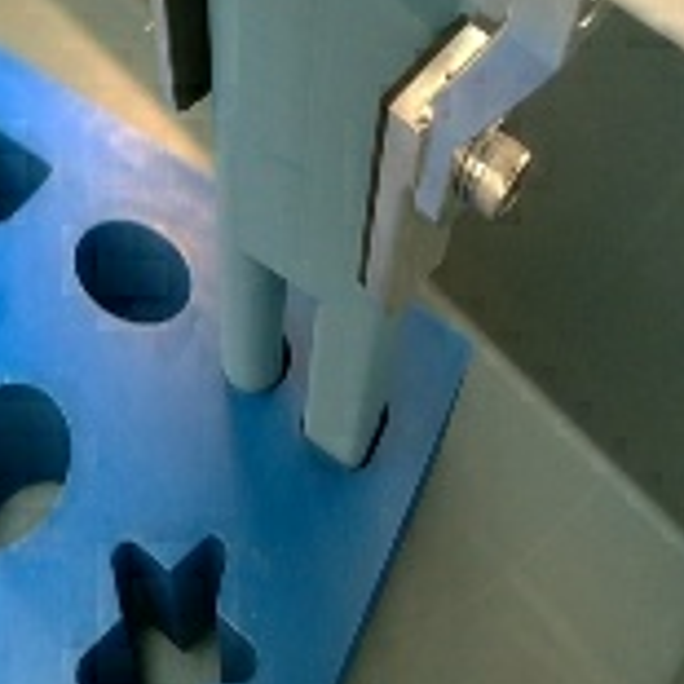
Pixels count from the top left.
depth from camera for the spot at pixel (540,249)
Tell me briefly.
It's about 0.270 metres away.

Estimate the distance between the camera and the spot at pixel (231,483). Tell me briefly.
I'd estimate 0.200 metres.

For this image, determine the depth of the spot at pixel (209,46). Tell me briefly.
0.150 metres from the camera.

